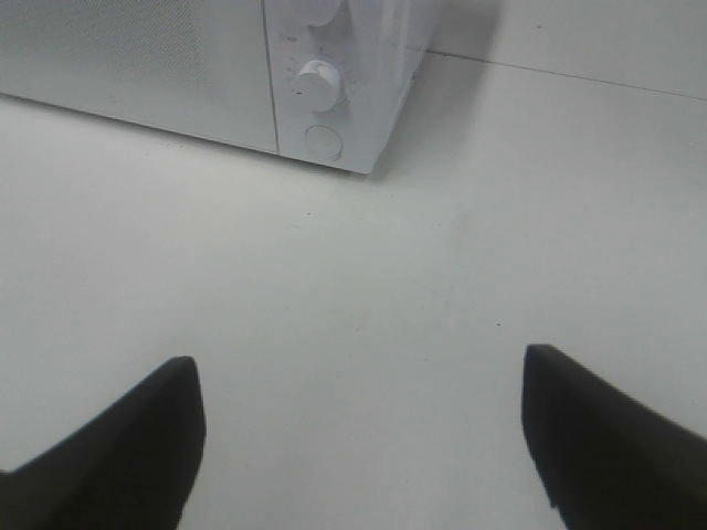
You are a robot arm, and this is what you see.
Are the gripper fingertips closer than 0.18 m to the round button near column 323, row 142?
no

